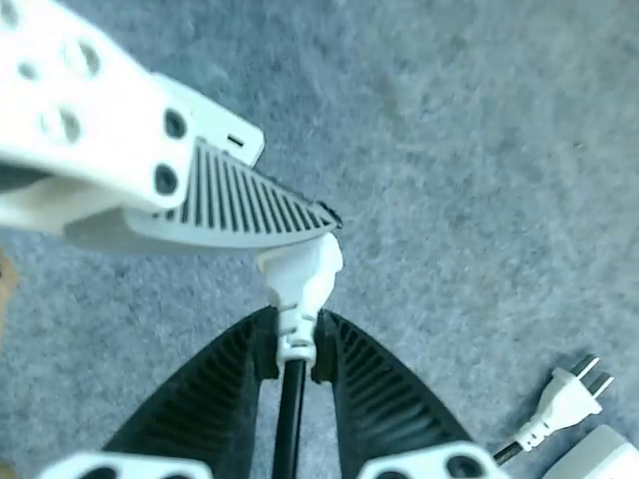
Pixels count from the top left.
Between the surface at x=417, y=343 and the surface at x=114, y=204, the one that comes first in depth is the surface at x=114, y=204.
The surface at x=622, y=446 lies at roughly 19.8 centimetres from the camera.
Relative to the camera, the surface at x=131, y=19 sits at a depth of 18.5 centimetres.
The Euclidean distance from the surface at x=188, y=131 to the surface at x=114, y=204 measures 2.0 centimetres.
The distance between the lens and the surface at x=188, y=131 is 8.8 centimetres.
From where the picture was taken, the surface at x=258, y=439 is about 20.0 centimetres away.
